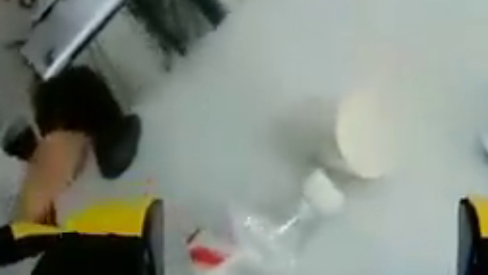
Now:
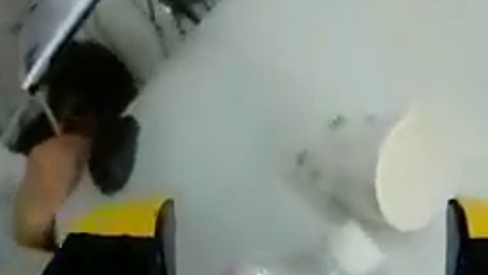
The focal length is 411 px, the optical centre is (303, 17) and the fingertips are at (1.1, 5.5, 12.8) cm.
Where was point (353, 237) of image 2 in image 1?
[321, 180]
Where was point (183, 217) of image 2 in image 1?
[180, 190]
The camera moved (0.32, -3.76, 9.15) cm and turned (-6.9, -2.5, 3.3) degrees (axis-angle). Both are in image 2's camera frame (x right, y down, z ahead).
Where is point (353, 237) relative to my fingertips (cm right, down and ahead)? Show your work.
Match in image 1: (321, 180)
Lens distortion: too large to triangulate
Depth by eye ≈ 18.9 cm
Right of the camera ≈ 2.5 cm
Down from the camera ≈ 11.4 cm
From the fingertips = (right, down, depth) - fingertips = (2.5, 11.4, 18.9) - (1.1, 5.5, 12.8) = (1.4, 5.9, 6.1) cm
Is that point where the fingertips would close? no
